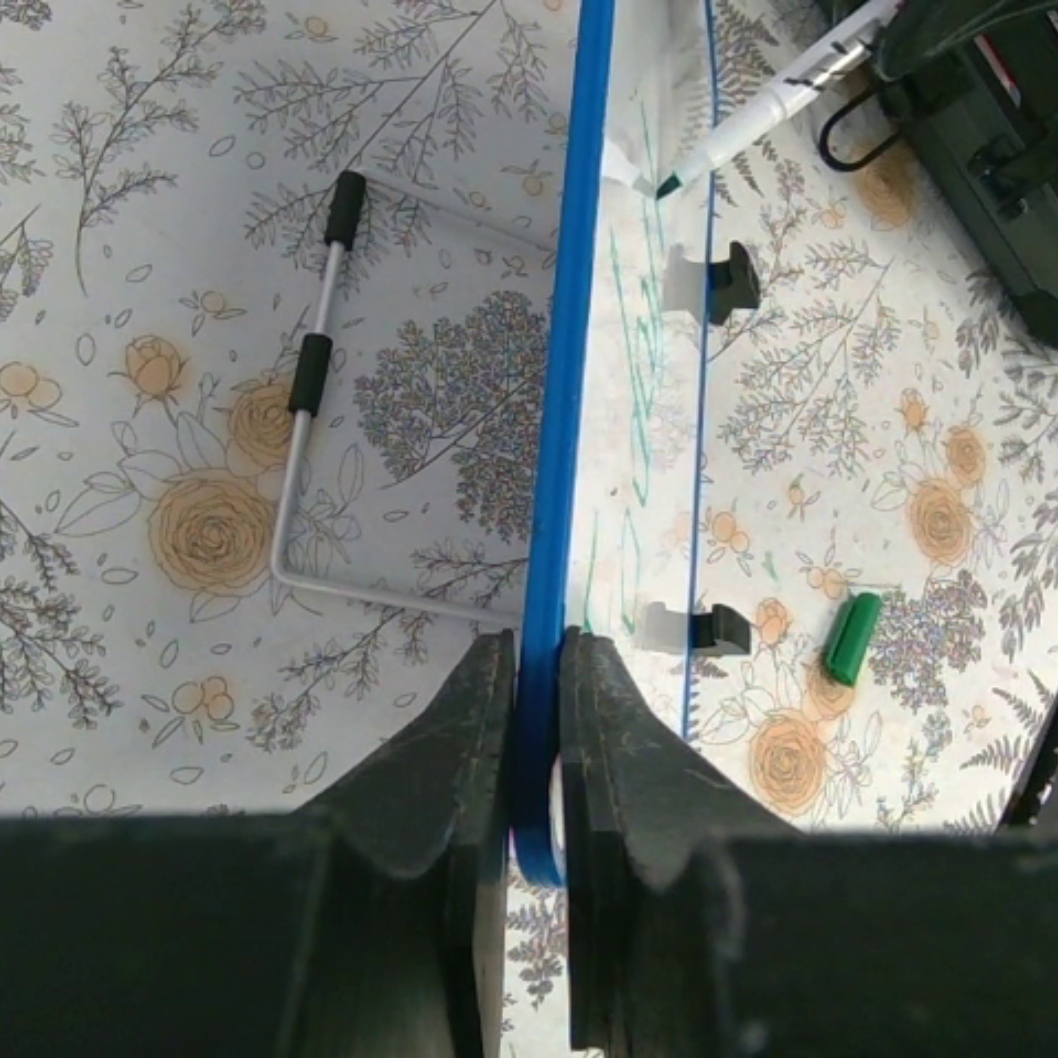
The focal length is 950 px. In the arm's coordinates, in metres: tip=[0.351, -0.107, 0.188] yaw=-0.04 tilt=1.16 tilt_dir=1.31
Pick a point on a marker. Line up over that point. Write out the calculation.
Marker: at (834, 56)
Spot straight below the gripper: (315, 712)
Offset right in the image ≈ 0.076 m
Offset up in the image ≈ 0.145 m
Image right, in the arm's axes = (cos(yaw), sin(yaw)) = (cos(-0.04), sin(-0.04)) = (0.999, -0.040)
Image up, in the arm's axes = (-sin(yaw), cos(yaw)) = (0.040, 0.999)
Move = offset right × image right + offset up × image up = 0.076 × (0.999, -0.040) + 0.145 × (0.040, 0.999) = (0.082, 0.142) m
New position = tip + move = (0.351, -0.107) + (0.082, 0.142) = (0.433, 0.035) m
Length of the move = √(0.082² + 0.142²) = 0.164 m
Lined up before the move (within 0.02 m)? 0.164 ≥ 0.02, so no
